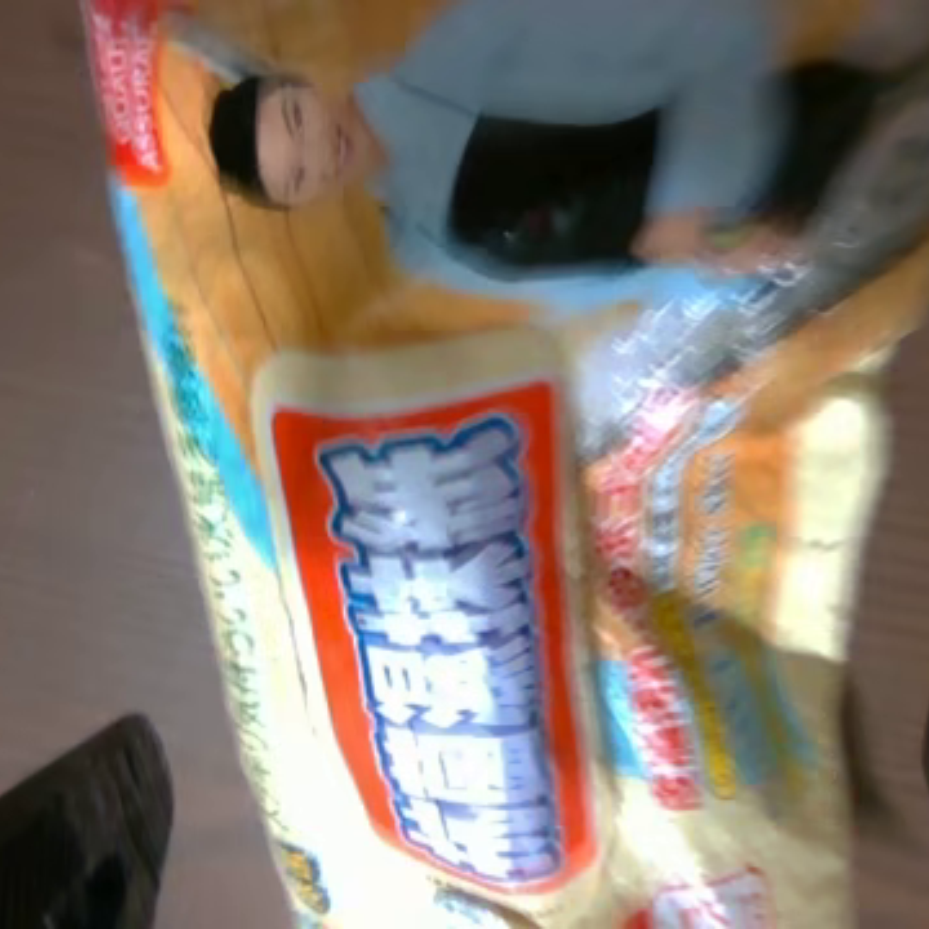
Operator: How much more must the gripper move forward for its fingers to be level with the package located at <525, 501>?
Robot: Around 3.3 cm
